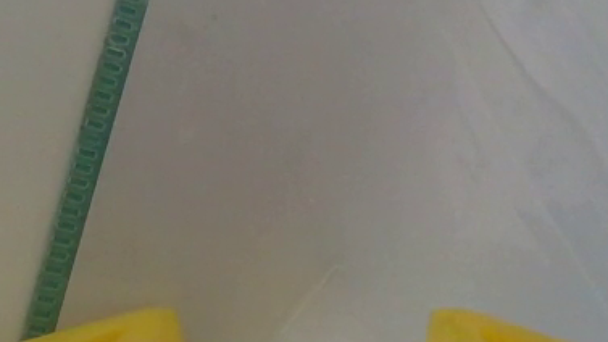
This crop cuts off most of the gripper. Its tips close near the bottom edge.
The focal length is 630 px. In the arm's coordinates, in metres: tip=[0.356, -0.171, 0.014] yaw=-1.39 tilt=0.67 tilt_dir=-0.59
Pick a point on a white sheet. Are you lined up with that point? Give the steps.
White sheet: at (329, 81)
Spot straight below the gripper: (281, 325)
Offset right in the image ≈ 0.009 m
Offset up in the image ≈ 0.038 m
Image right, in the arm's axes = (cos(yaw), sin(yaw)) = (cos(-1.39), sin(-1.39)) = (0.180, -0.984)
Image up, in the arm's axes = (-sin(yaw), cos(yaw)) = (0.984, 0.180)
Move = offset right × image right + offset up × image up = 0.009 × (0.180, -0.984) + 0.038 × (0.984, 0.180) = (0.039, -0.002) m
Target = tip + move = (0.356, -0.171) + (0.039, -0.002) = (0.395, -0.173) m
Length of the move = √(0.039² + (-0.002)²) = 0.039 m
Lined up (within 0.02 m)? 0.039 ≥ 0.02, so no
